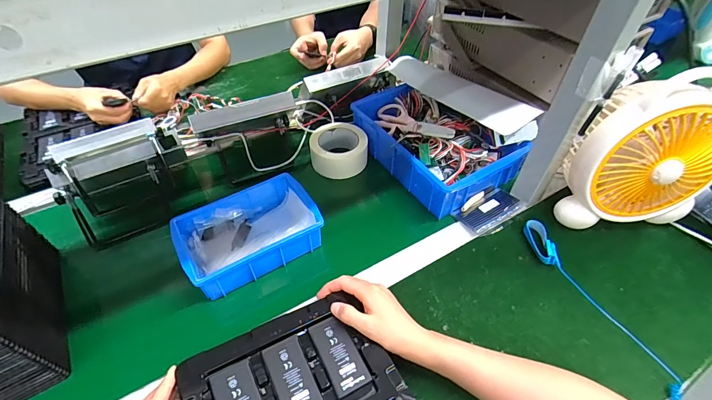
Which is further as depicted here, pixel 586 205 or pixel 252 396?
pixel 586 205

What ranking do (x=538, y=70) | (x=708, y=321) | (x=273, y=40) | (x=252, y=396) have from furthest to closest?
1. (x=273, y=40)
2. (x=538, y=70)
3. (x=708, y=321)
4. (x=252, y=396)

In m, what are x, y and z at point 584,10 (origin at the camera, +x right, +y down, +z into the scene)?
(0.319, -0.264, 0.495)

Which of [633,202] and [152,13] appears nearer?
[152,13]

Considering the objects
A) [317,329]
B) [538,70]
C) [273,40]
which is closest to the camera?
[317,329]

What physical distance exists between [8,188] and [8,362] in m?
0.430

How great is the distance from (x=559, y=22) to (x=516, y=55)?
0.102 meters

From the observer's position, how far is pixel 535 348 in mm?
463

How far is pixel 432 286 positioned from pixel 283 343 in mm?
229

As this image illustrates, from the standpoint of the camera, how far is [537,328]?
0.481 meters

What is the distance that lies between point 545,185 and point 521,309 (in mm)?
214

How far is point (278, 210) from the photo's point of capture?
620 millimetres

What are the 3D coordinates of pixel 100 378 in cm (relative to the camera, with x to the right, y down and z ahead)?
(-34.2, 24.0, 47.6)

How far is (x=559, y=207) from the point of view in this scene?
58.0 centimetres

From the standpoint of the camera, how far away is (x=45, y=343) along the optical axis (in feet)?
1.422

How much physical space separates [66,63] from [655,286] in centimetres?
70.4

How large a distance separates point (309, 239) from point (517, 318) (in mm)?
316

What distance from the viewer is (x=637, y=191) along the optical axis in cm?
53.6

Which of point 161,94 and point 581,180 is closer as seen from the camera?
point 581,180

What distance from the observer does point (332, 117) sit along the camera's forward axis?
0.721 meters

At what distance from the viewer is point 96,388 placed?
472 mm

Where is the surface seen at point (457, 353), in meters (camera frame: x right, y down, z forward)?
(0.117, 0.177, 0.409)

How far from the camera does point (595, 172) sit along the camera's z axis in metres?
0.509
